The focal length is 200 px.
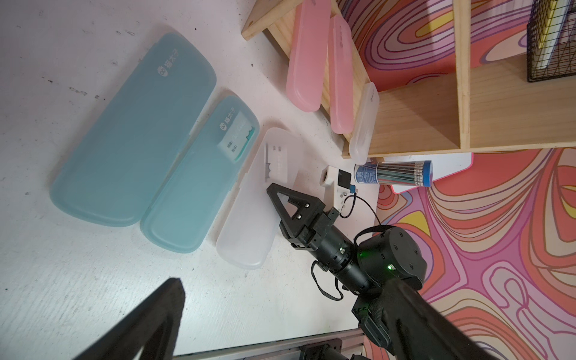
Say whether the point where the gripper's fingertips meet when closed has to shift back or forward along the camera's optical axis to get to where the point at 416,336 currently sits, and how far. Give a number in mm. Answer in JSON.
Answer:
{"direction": "back", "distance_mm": 20}

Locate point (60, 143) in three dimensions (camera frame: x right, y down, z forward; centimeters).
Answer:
(-20.8, -2.8, 18.2)

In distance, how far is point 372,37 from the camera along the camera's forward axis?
22.67 inches

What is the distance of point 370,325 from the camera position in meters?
0.27

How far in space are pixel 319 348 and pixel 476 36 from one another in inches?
32.38

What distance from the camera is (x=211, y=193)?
0.900ft

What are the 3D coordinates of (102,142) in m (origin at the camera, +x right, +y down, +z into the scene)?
(-0.176, -0.030, 0.190)

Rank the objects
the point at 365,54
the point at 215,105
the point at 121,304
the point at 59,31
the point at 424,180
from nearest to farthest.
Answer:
the point at 59,31
the point at 121,304
the point at 215,105
the point at 424,180
the point at 365,54

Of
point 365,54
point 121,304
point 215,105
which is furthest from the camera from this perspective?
point 365,54

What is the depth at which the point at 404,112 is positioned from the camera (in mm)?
516

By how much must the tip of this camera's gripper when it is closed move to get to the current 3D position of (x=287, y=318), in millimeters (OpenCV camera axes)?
(-4, 225, 321)

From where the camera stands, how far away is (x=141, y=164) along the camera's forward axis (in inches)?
8.39

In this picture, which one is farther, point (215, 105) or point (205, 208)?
point (215, 105)

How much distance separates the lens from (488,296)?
57.9 cm

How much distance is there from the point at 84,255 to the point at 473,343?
0.950ft

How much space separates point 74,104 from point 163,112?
0.07 meters

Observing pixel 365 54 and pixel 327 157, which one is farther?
pixel 365 54

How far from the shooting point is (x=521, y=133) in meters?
0.36

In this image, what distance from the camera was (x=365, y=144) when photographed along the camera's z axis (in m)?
0.50

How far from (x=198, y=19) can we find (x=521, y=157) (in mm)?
972

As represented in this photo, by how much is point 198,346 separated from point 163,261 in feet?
0.43

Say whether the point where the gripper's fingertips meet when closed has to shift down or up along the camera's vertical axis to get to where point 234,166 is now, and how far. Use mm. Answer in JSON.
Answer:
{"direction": "up", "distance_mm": 65}

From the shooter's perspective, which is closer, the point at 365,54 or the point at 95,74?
the point at 95,74

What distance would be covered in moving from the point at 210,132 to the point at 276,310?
0.34 m

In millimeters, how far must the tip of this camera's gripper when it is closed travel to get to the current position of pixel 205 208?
206

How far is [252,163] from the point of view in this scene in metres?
0.34

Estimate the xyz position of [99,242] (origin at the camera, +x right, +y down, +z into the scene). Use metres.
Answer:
(-0.192, 0.063, 0.203)
